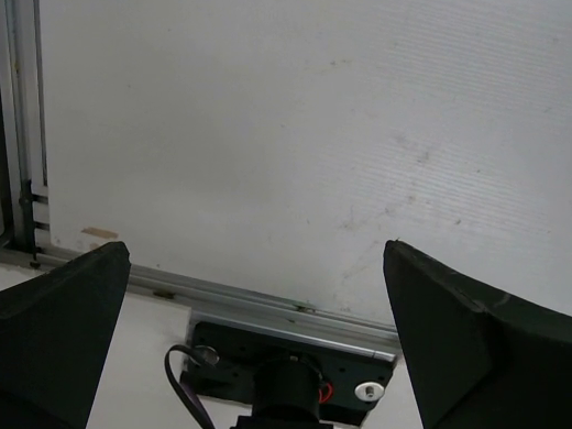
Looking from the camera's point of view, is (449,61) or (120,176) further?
(120,176)

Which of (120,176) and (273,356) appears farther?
(273,356)

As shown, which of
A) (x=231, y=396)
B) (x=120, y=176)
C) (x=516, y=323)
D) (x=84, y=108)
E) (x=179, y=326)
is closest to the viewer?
(x=516, y=323)

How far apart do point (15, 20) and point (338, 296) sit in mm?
341

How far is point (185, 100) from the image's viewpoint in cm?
30.1

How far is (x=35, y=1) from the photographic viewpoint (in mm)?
272

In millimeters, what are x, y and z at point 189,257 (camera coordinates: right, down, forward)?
(-84, 38, 375)

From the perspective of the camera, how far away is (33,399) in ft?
0.298

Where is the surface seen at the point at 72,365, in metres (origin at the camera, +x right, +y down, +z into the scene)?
(-0.055, 0.039, 0.108)

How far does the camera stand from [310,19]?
0.270 metres

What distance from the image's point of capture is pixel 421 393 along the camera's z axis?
0.388 ft

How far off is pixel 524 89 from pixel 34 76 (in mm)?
345

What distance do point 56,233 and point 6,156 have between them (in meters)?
0.088

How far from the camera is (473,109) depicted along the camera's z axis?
0.295 meters

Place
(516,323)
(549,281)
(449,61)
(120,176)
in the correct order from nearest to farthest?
(516,323) < (449,61) < (120,176) < (549,281)

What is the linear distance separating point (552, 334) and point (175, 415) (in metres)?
0.497

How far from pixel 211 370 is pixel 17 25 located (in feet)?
1.159

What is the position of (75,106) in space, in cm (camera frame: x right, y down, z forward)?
(-15.5, -8.0, 30.7)

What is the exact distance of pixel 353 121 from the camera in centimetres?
30.4

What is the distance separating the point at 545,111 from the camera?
29.3 centimetres

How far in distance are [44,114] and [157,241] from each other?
0.133m

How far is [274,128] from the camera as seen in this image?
0.309 m

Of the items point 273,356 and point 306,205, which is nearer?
point 306,205
